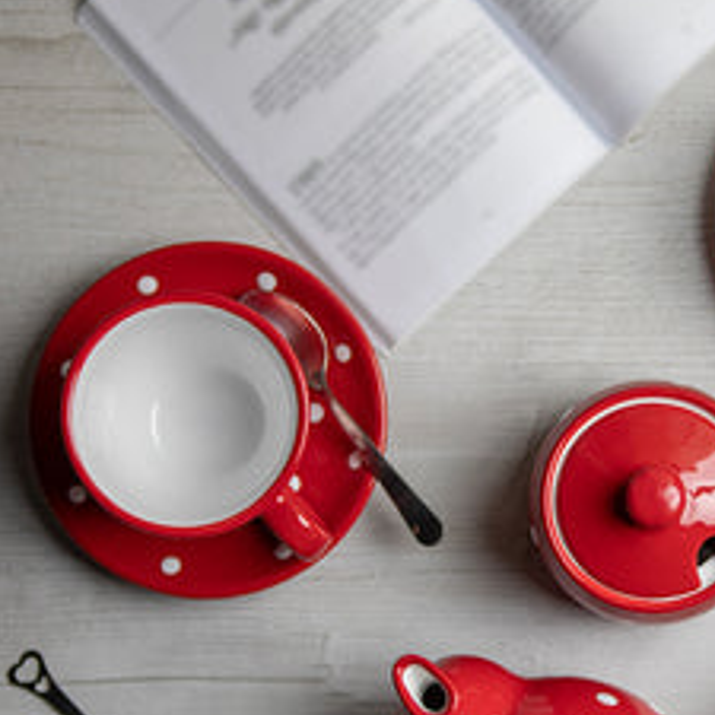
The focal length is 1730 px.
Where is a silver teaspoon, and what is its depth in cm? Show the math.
Location: (363, 443)
Edges: (268, 293), (433, 544)
Size in the image = sqrt((433 - 268)^2 + (544 - 293)^2) = 300 px
True size ≈ 13.2 cm
Distance = focal length * true size / size in the image = 1730 * 13.2 / 300 = 76.1 cm
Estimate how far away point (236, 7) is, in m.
0.774
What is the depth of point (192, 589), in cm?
76.2
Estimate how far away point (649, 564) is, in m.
0.713
